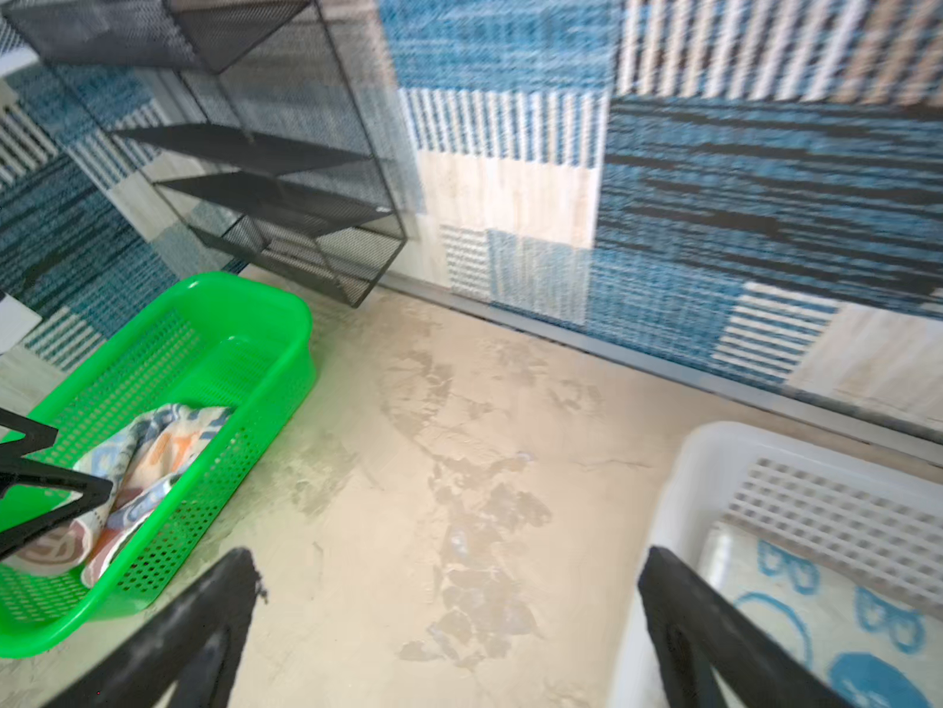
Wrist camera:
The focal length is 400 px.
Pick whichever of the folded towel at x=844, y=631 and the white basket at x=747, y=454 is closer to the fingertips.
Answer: The white basket — that one's closer.
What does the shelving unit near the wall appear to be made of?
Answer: The shelving unit appears to be made of metal mesh.
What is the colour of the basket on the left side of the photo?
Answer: The basket on the left is bright green.
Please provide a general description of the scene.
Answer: Two plastic baskets, one green and one white, rest on a beige, mottled surface, and each has patterned material inside. Behind them stand a dark shelving unit and a backdrop with a patchwork of blue, white and dark woven textures. Dark gripper parts are visible at the edges of the view.
